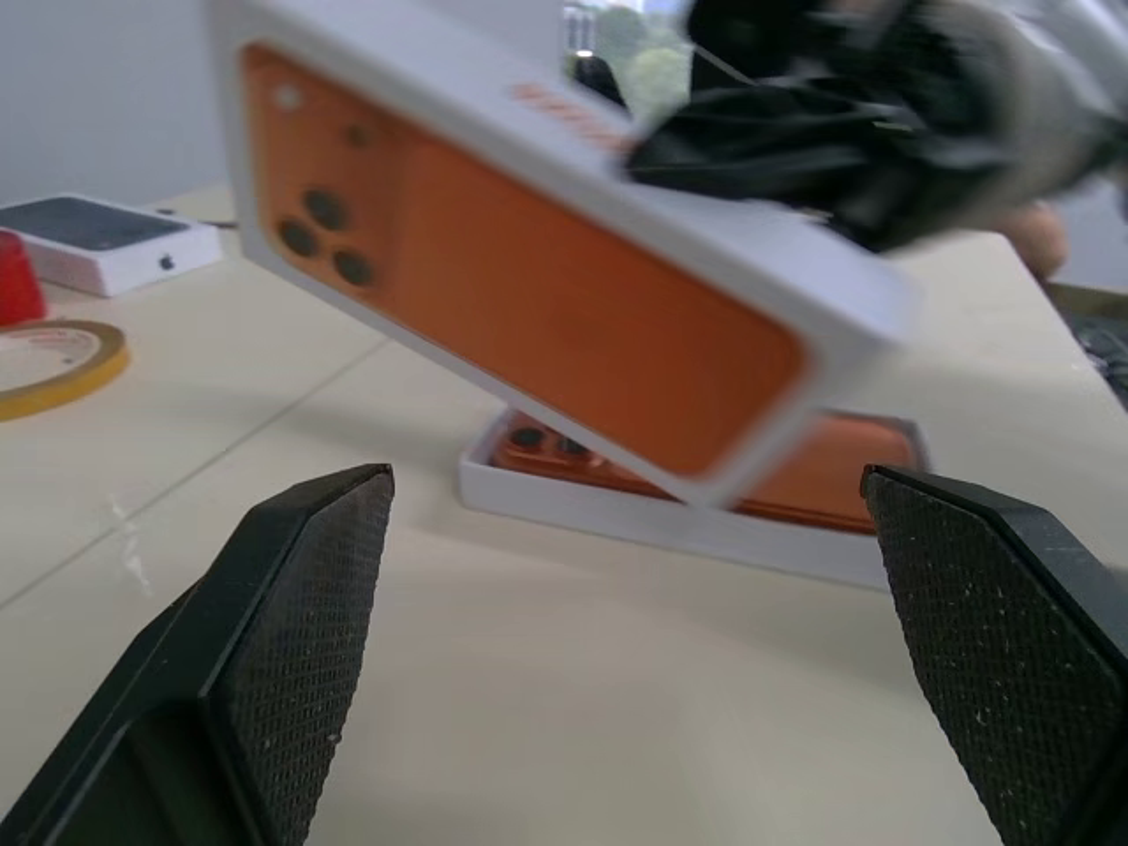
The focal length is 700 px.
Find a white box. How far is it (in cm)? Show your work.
Position in the image: (413, 163)
Opposite edges: (217, 62), (829, 404)
Apparent span = √((829 - 217)² + (404 - 62)²) = 701 px
Real span ≈ 16.8 cm
Depth = focal length · real span / apparent span = 700 · 16.8 / 701 = 16.8 cm
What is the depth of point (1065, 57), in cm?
18.8
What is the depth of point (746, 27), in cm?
21.2
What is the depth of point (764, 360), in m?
0.160
